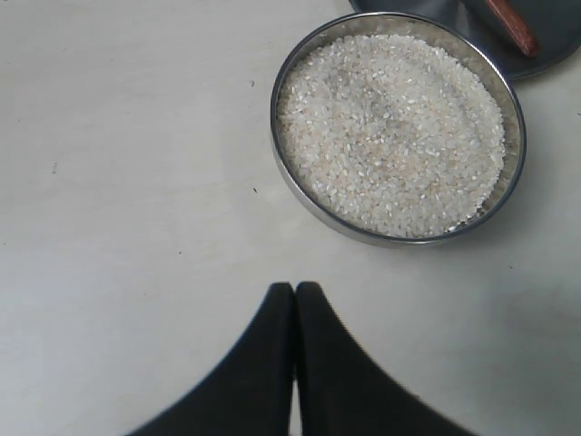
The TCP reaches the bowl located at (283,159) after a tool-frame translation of 0.4 cm to the left, 1.1 cm up and 11.6 cm forward.
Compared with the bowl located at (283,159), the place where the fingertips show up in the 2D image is lower.
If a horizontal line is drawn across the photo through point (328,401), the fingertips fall above it.
